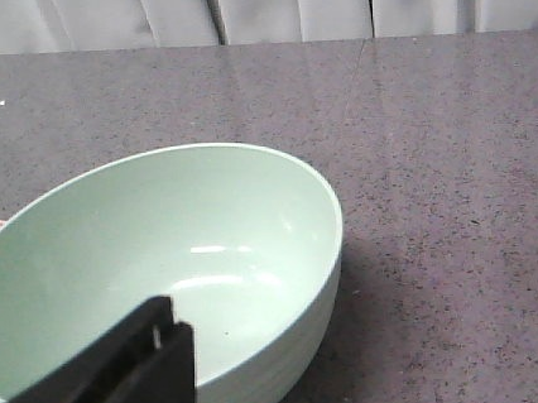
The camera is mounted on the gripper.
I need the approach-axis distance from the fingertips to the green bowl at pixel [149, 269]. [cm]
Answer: 26.3 cm.
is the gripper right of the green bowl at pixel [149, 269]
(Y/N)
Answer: Y.
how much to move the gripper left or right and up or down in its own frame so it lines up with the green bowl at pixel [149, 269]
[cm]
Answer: Left: 14.3 cm; down: 13.8 cm.
